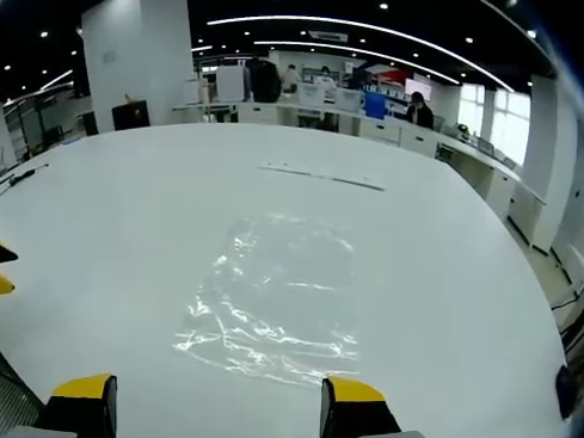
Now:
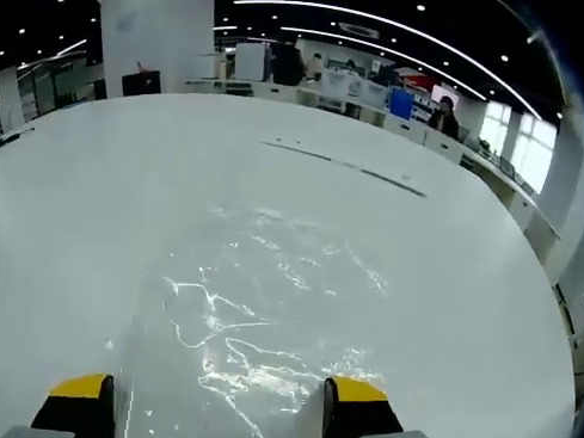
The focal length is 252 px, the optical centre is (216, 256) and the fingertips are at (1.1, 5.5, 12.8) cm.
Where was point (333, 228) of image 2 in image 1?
[314, 237]
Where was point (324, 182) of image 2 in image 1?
[303, 195]
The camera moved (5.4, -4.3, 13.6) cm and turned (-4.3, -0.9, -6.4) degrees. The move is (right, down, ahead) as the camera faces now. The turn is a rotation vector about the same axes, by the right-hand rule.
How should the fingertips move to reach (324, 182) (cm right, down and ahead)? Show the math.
In image 1: (303, 195)
Lens distortion: too large to triangulate
Depth by eye ≈ 30.3 cm
Right of the camera ≈ 14.2 cm
Down from the camera ≈ -9.9 cm
From the fingertips = (right, down, depth) - fingertips = (14.2, -9.9, 30.3) - (1.1, 5.5, 12.8) = (13.1, -15.4, 17.5) cm
Between the fingers? no
